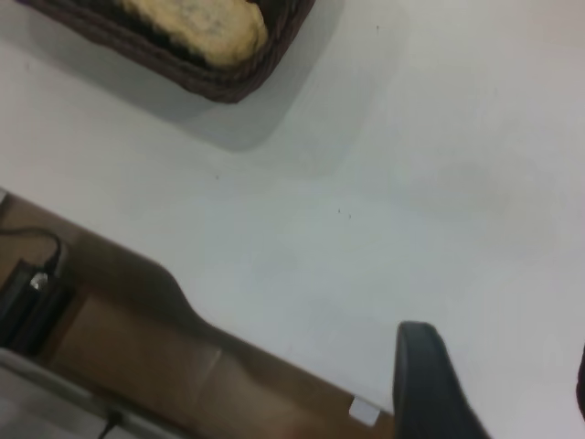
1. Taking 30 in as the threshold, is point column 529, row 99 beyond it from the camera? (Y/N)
N.
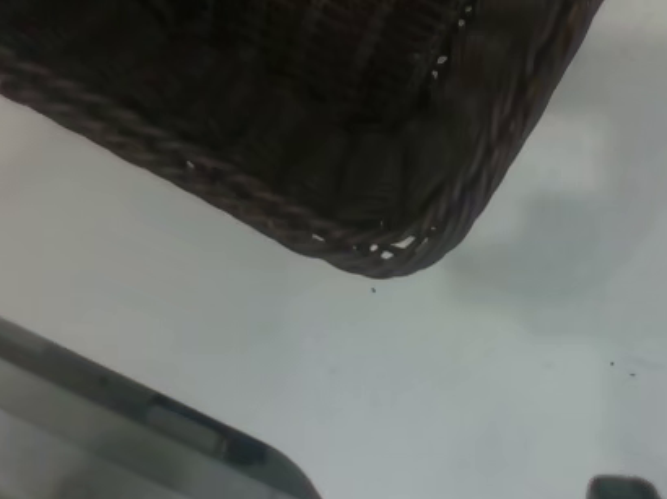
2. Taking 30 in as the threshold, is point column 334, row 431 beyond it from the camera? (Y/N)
N.
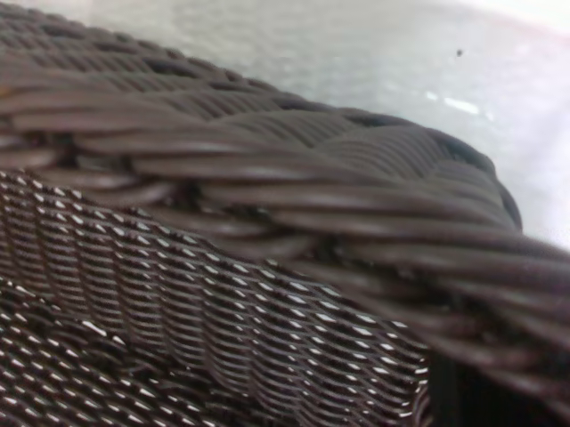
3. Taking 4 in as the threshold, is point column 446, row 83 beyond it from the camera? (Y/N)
Y.
